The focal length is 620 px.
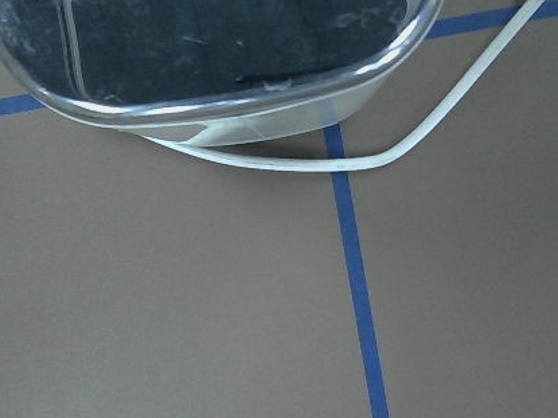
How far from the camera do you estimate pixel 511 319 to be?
1.238 feet

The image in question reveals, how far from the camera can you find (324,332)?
383 mm

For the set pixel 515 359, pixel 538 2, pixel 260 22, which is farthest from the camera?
pixel 515 359

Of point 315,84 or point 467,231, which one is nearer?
point 315,84

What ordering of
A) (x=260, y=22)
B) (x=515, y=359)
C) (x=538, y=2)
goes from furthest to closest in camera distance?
(x=515, y=359) → (x=538, y=2) → (x=260, y=22)

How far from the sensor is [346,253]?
38.0cm

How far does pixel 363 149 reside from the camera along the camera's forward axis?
1.232 feet

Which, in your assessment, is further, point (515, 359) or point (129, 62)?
point (515, 359)

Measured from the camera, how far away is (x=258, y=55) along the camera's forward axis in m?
0.19

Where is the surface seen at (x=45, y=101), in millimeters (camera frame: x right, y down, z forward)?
(-76, -35, 202)

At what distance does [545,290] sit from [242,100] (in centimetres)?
26.2

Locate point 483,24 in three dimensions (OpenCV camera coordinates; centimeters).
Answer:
(12.1, -10.9, 36.8)

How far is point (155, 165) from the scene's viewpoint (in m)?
0.38

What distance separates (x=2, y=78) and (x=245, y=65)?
252 millimetres

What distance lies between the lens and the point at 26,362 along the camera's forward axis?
0.39 metres

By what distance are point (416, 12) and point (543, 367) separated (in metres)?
0.27

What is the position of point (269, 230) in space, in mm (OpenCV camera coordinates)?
(-6, 13, 381)

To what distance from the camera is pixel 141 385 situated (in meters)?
0.39

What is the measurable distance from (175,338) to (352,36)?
9.95 inches

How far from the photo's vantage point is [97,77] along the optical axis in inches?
7.73

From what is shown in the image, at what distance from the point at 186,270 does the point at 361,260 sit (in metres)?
0.11

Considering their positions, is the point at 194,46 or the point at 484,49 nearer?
the point at 194,46

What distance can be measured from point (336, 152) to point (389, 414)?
0.16m
